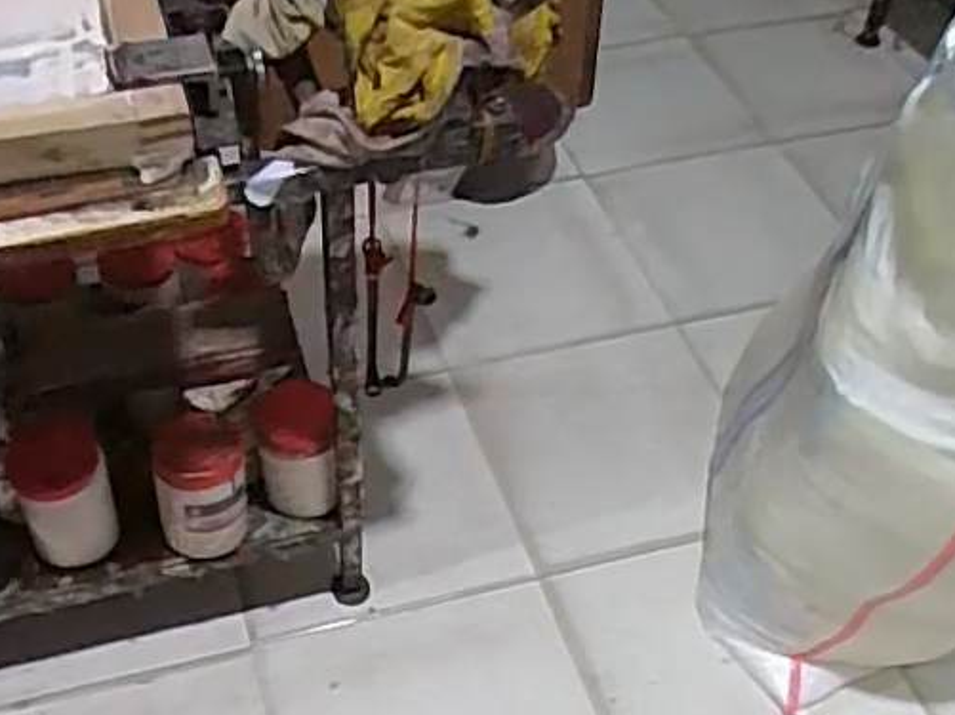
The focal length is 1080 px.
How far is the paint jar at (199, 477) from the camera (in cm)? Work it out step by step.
Edges: (192, 411), (204, 561)
Real size ≈ 17.6 cm
Size in the image = √((204 - 192)² + (561 - 411)²) = 150 px
Depth = focal length · real size / size in the image = 1080 · 17.6 / 150 = 126.7 cm
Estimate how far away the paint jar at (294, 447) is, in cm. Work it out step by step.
Edges: (294, 375), (294, 519)
Real size ≈ 17.2 cm
Size in the image = 519 - 375 = 144 px
Depth = focal length · real size / size in the image = 1080 · 17.2 / 144 = 129.0 cm
